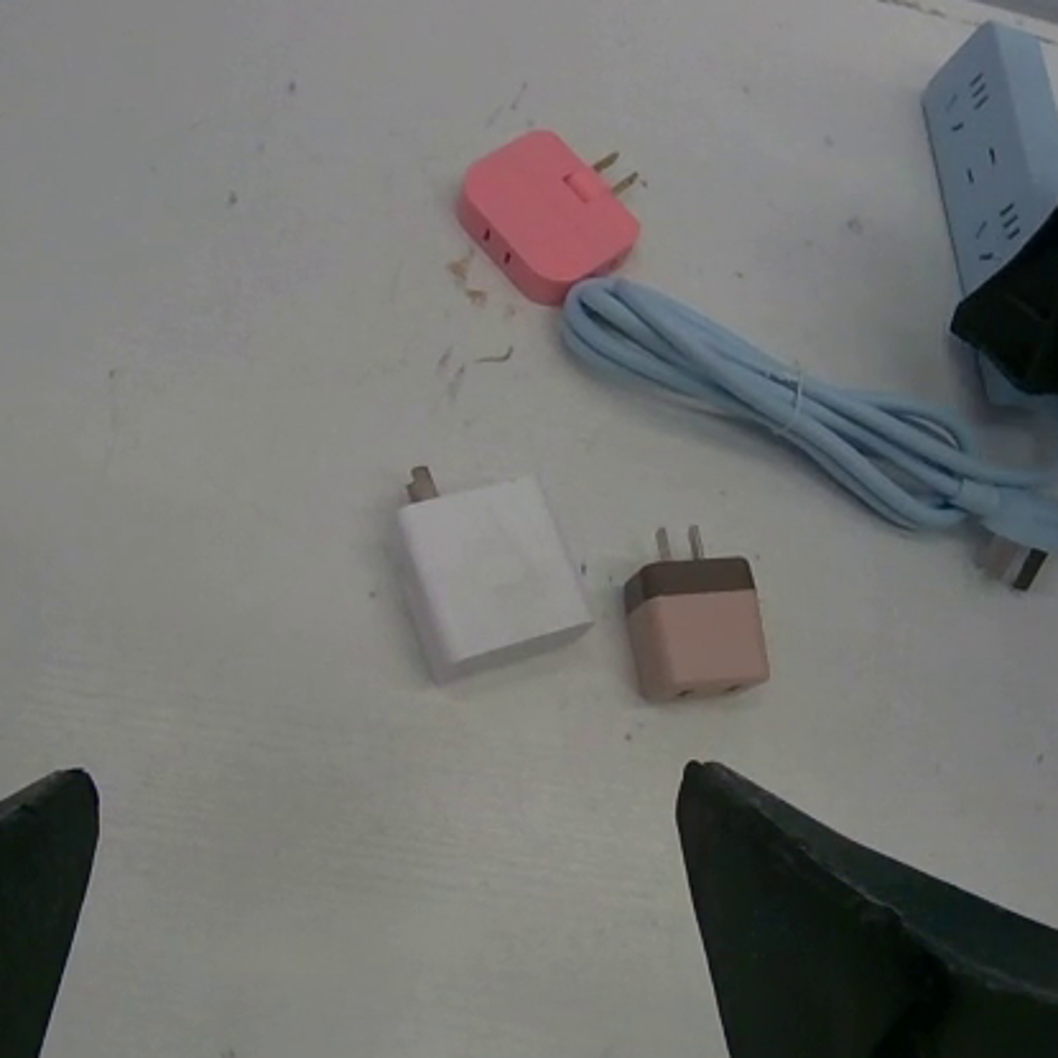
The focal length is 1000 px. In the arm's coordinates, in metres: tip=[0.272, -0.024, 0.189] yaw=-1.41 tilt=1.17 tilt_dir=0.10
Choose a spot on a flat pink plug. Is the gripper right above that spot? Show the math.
Flat pink plug: pixel (549, 210)
Where the gripper would land: (331, 870)
Offset right in the picture ≈ 0.077 m
Offset up in the picture ≈ 0.255 m
Picture right, in the arm's axes = (cos(yaw), sin(yaw)) = (cos(-1.41), sin(-1.41)) = (0.160, -0.987)
Picture up, in the arm's axes = (-sin(yaw), cos(yaw)) = (0.987, 0.160)
Move = offset right × picture right + offset up × picture up = 0.077 × (0.160, -0.987) + 0.255 × (0.987, 0.160) = (0.264, -0.035) m
Goal = tip + move = (0.272, -0.024) + (0.264, -0.035) = (0.536, -0.059) m
Distance to move = √(0.264² + (-0.035)²) = 0.266 m
Lined up (within 0.02 m)? 0.266 ≥ 0.02, so no
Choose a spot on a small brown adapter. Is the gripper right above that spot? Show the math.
Small brown adapter: pixel (694, 628)
Where the gripper would land: (331, 870)
Offset right in the picture ≈ 0.118 m
Offset up in the picture ≈ 0.078 m
Picture right, in the arm's axes = (cos(yaw), sin(yaw)) = (cos(-1.41), sin(-1.41)) = (0.160, -0.987)
Picture up, in the arm's axes = (-sin(yaw), cos(yaw)) = (0.987, 0.160)
Move = offset right × picture right + offset up × picture up = 0.118 × (0.160, -0.987) + 0.078 × (0.987, 0.160) = (0.096, -0.104) m
Goal = tip + move = (0.272, -0.024) + (0.096, -0.104) = (0.368, -0.128) m
Distance to move = √(0.096² + (-0.104)²) = 0.142 m
Lined up (within 0.02 m)? 0.142 ≥ 0.02, so no
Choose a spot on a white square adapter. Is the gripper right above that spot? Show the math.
White square adapter: pixel (488, 579)
Where the gripper would land: (331, 870)
Offset right in the picture ≈ 0.046 m
Offset up in the picture ≈ 0.090 m
Picture right, in the arm's axes = (cos(yaw), sin(yaw)) = (cos(-1.41), sin(-1.41)) = (0.160, -0.987)
Picture up, in the arm's axes = (-sin(yaw), cos(yaw)) = (0.987, 0.160)
Move = offset right × picture right + offset up × picture up = 0.046 × (0.160, -0.987) + 0.090 × (0.987, 0.160) = (0.096, -0.031) m
Goal = tip + move = (0.272, -0.024) + (0.096, -0.031) = (0.368, -0.055) m
Distance to move = √(0.096² + (-0.031)²) = 0.101 m
Lined up (within 0.02 m)? 0.101 ≥ 0.02, so no
